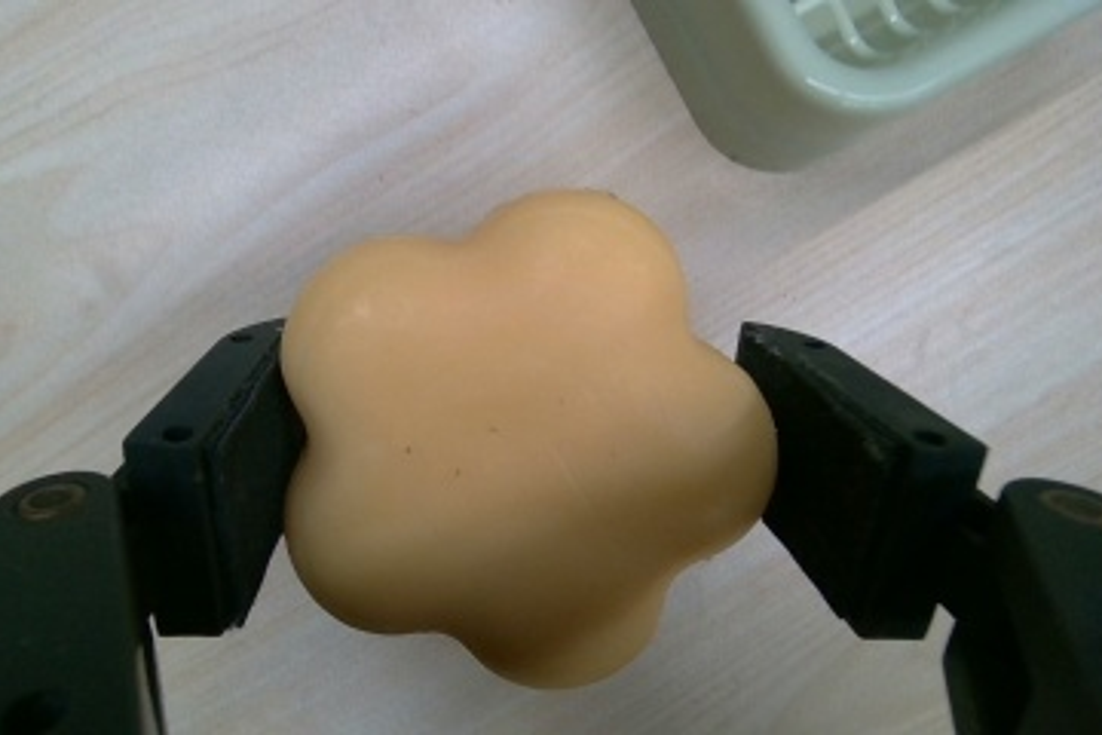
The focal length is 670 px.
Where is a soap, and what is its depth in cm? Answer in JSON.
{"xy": [540, 457], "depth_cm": 7.9}
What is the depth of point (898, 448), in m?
0.07
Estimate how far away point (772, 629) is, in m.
0.15
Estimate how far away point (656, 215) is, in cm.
14.3
